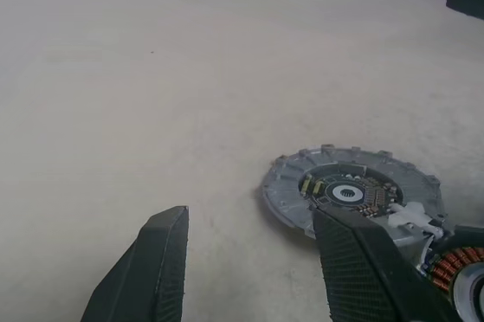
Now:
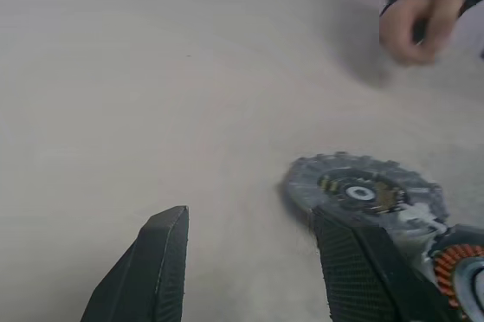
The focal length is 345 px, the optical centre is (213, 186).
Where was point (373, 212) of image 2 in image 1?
[362, 215]
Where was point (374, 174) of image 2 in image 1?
[364, 168]
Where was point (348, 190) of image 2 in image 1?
[334, 191]
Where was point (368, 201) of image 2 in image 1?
[355, 202]
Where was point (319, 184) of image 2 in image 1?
[301, 186]
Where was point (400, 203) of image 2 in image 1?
[392, 203]
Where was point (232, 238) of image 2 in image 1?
[200, 258]
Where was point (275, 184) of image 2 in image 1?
[252, 189]
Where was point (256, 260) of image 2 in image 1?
[227, 283]
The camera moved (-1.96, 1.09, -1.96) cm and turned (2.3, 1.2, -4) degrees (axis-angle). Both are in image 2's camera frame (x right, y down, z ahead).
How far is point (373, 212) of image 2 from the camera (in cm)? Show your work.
Same point in image 1: (362, 215)
Lens distortion: small
Without the rotation = (362, 215) rotated by (-2.3, -1.2, 4) degrees = (351, 239)
Parallax in y = 239 - 212 = 27 px
Pixels from centre = 239 - 186 = 53 px
Depth = (focal length × move down - pixels from centre × move ahead) / parallax = (345 × 1.09 - 53 × (-1.96)) / 27 = (376.05 - (-103.88)) / 27 = 479.93 / 27 = 17.8 cm
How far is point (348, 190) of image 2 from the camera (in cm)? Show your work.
Same point in image 1: (334, 191)
Lens distortion: small
Without the rotation = (334, 191) rotated by (-2.3, -1.2, 4) degrees = (325, 213)
Parallax in x = 325 - 348 = -23 px
Pixels from centre = 325 - 213 = 112 px
Depth = (focal length × move right - pixels from centre × move ahead) / parallax = (345 × (-1.96) - 112 × (-1.96)) / (-23) = (-676.2 - (-219.52)) / (-23) = -456.68 / (-23) = 19.9 cm
